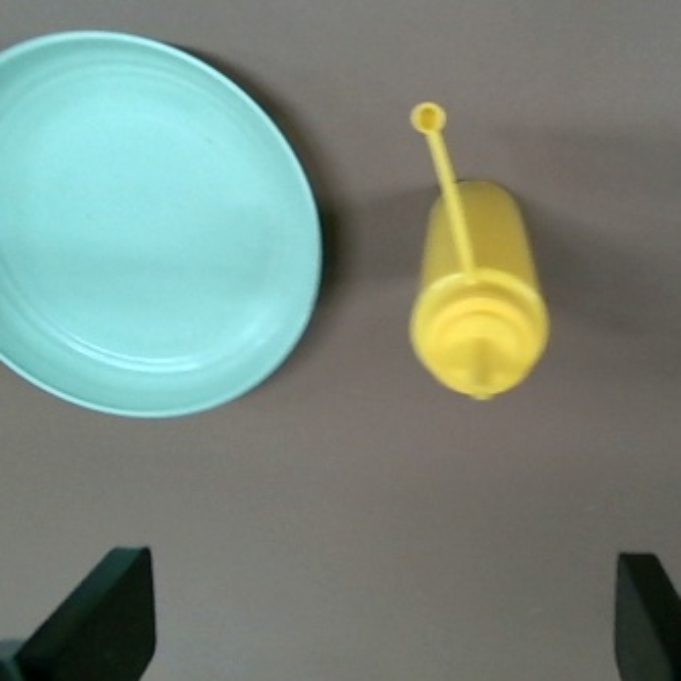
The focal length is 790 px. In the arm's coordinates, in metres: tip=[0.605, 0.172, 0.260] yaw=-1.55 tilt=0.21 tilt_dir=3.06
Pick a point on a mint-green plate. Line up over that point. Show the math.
Mint-green plate: pixel (121, 217)
Where the gripper would land: (418, 346)
Error right in the image ≈ -0.160 m
Error up in the image ≈ 0.012 m
Image right, in the arm's axes = (cos(yaw), sin(yaw)) = (cos(-1.55), sin(-1.55)) = (0.021, -1.000)
Image up, in the arm's axes = (-sin(yaw), cos(yaw)) = (1.000, 0.021)
Move = error right * image right + error up * image up = -0.160 * (0.021, -1.000) + 0.012 * (1.000, 0.021) = (0.009, 0.160) m
Target = tip + move = (0.605, 0.172) + (0.009, 0.160) = (0.614, 0.332) m
Distance to move = sqrt(0.009^2 + 0.160^2) = 0.160 m
Lined up already (within 0.02 m)? 0.160 >= 0.02, so no
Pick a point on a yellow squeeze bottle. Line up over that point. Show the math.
Yellow squeeze bottle: pixel (478, 329)
Where the gripper would land: (418, 346)
Error right in the image ≈ 0.020 m
Error up in the image ≈ 0.009 m
Image right, in the arm's axes = (cos(yaw), sin(yaw)) = (cos(-1.55), sin(-1.55)) = (0.021, -1.000)
Image up, in the arm's axes = (-sin(yaw), cos(yaw)) = (1.000, 0.021)
Move = error right * image right + error up * image up = 0.020 * (0.021, -1.000) + 0.009 * (1.000, 0.021) = (0.009, -0.020) m
Target = tip + move = (0.605, 0.172) + (0.009, -0.020) = (0.614, 0.152) m
Distance to move = sqrt(0.009^2 + (-0.020)^2) = 0.022 m
Lined up already (within 0.02 m)? 0.022 >= 0.02, so no
